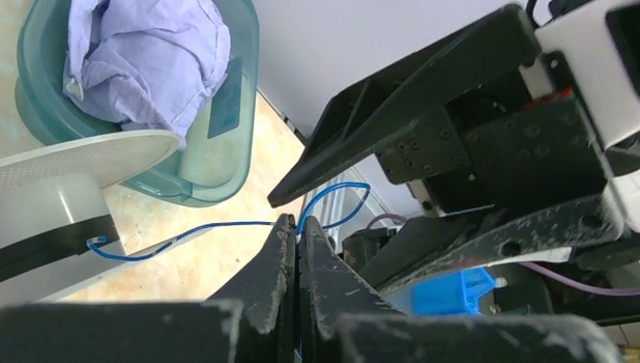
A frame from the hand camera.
Need depth of the spot at pixel (34,100) from the camera. Report lengths in mm.
About 316 mm from the camera.

How far into the scene is the spot at pixel (637,109), counting from the camera (mm)?
I'd say 177 mm.

Need depth of the spot at pixel (91,65) from the camera. Report lengths in mm.
Estimated at 414 mm.

Depth of the spot at pixel (627,6) from the viewer (mm)?
161 mm.

please estimate depth for the spot at pixel (608,90)
Report lengths in mm.
It's 179 mm away.

the spot at pixel (301,68) or the spot at pixel (195,82) nearer to camera
It's the spot at pixel (195,82).

How far apart, point to point, are the spot at pixel (34,100) and the spot at pixel (301,68) (mm)?
The distance is about 514 mm.

